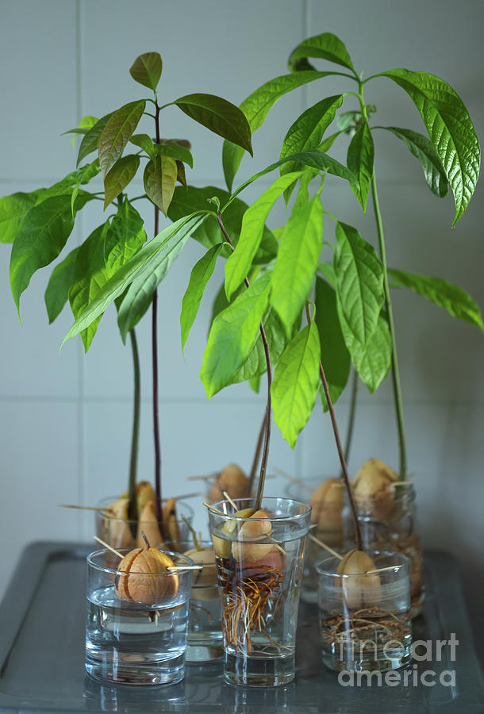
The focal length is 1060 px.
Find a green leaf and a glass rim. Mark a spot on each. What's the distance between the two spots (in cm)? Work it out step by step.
Green leaf: at (445, 131), depth ~ 76.2 cm
Glass rim: at (137, 572), depth ~ 77.1 cm
Difference across the image ~ 38.7 cm
Depth difference = 77.1 - 76.2 = 0.9 cm
Straight-line distance = sqrt(difference across the image**2 + depth difference**2) = sqrt(38.7**2 + 0.9**2) = 38.7 cm
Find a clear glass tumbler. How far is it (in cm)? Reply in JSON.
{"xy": [259, 587], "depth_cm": 76.5}
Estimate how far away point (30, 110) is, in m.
1.048
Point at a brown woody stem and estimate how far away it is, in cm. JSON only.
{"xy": [269, 383], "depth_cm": 77.4}
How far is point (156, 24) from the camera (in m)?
1.030
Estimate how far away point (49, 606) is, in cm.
95.4
